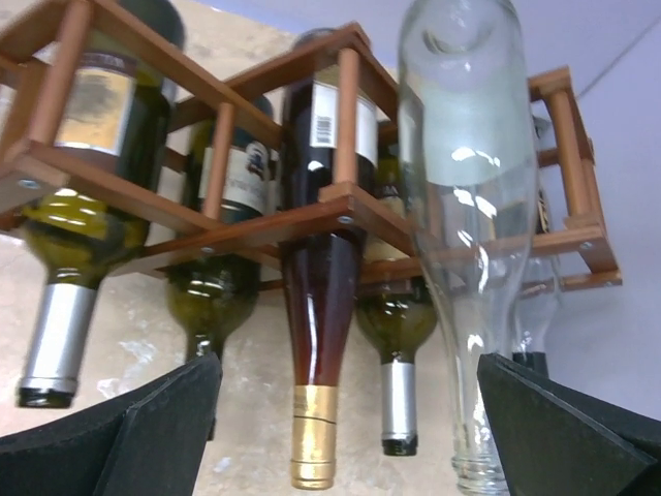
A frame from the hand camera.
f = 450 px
If the picture were mirrored vertically, on which side of the label at (100, 98) would the wine bottle at (212, 288) show up, right or left? right
Trimming the picture strip by strip from its top, does the label at (100, 98) survive longer than the wine bottle at (212, 288)? no
After spinning the image half a turn, is the wine bottle at (212, 288) on the right-hand side? yes
